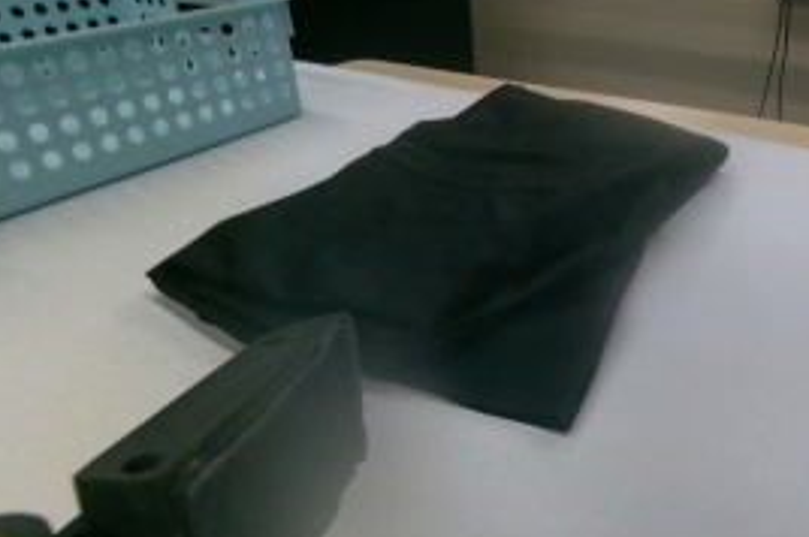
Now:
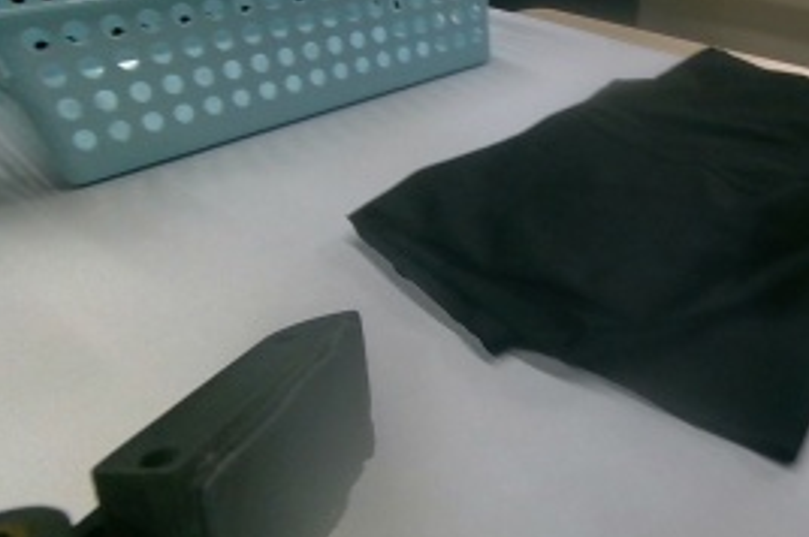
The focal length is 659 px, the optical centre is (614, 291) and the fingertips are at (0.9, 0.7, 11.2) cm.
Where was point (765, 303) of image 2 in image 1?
[544, 301]
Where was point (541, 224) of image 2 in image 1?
[340, 257]
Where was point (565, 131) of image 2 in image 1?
[370, 171]
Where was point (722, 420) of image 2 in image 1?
[506, 404]
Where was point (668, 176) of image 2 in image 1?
[462, 201]
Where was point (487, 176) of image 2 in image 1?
[289, 220]
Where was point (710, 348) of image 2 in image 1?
[494, 345]
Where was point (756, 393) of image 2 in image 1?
[535, 378]
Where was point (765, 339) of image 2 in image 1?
[544, 331]
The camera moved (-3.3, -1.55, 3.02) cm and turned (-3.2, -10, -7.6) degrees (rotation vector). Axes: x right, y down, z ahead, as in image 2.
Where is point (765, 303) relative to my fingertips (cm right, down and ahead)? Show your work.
In image 1: (544, 301)
Lens distortion: small
Without the rotation = (544, 301) rotated by (3.2, 10, 7.6) degrees = (661, 263)
Parallax in x = 661 − 765 = -104 px
Pixels from centre = 661 − 614 = 47 px
Depth = (focal length × move right − pixels from centre × move ahead) / parallax = (659 × (-3.3) − 47 × 3.02) / (-104) = (-2174.7 − 141.94) / (-104) = -2316.64 / (-104) = 22.3 cm
Right of the camera = (x − centre x) × depth / focal length = (765 − 614) × 22.3 / 659 = 5.1 cm
Down from the camera = (y − centre y) × depth / focal length = (303 − 291) × 22.3 / 659 = 0.4 cm
Offset = (right, down, depth) − fingertips = (5.1, 0.4, 22.3) − (0.9, 0.7, 11.2) = (4.2, -0.3, 11.1) cm
Would closing now pinch that exact spot? no
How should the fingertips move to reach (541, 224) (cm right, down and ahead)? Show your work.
In image 1: (340, 257)
Lens distortion: small
Without the rotation = (340, 257) rotated by (3.2, 10, 7.6) degrees = (474, 196)
Parallax in x = 474 − 541 = -67 px
Pixels from centre = 474 − 614 = -140 px
Depth = (focal length × move right − pixels from centre × move ahead) / parallax = (659 × (-3.3) − (-140) × 3.02) / (-67) = (-2174.7 − (-422.8)) / (-67) = -1751.9 / (-67) = 26.1 cm
Right of the camera = (x − centre x) × depth / focal length = (541 − 614) × 26.1 / 659 = -2.9 cm
Down from the camera = (y − centre y) × depth / focal length = (224 − 291) × 26.1 / 659 = -2.7 cm
Offset = (right, down, depth) − fingertips = (-2.9, -2.7, 26.1) − (0.9, 0.7, 11.2) = (-3.8, -3.4, 14.9) cm
Would closing now pinch that exact spot? no
